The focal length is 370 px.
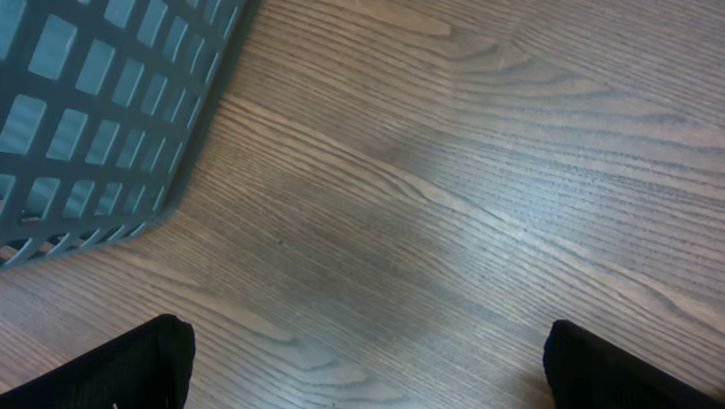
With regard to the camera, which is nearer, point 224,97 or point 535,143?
point 535,143

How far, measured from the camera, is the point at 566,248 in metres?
0.28

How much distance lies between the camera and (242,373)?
0.32m

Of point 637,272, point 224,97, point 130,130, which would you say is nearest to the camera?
point 130,130

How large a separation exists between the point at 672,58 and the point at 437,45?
17.5cm

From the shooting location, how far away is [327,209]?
311mm

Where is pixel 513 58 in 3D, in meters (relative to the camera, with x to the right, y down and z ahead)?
(0.119, -0.116, 0.293)

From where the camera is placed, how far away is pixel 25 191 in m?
0.17

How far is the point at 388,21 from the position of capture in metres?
0.31

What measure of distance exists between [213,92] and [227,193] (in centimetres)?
8.4

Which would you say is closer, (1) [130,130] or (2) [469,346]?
(1) [130,130]

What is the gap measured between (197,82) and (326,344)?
0.739ft

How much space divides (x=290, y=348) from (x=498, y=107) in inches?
10.23

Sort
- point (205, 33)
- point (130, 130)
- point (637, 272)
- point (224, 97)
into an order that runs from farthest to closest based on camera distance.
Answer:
point (224, 97), point (637, 272), point (205, 33), point (130, 130)

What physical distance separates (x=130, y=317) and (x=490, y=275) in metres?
0.32

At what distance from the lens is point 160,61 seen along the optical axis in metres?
0.22

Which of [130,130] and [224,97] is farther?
[224,97]

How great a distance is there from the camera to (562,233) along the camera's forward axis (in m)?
0.28

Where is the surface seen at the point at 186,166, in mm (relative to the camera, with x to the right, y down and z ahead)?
(-146, -32, 308)

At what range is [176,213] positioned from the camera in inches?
13.00

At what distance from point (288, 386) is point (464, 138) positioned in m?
0.25

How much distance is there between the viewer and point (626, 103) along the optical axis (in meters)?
0.28

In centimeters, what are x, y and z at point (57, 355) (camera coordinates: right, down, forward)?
(-28.4, 14.1, 34.6)
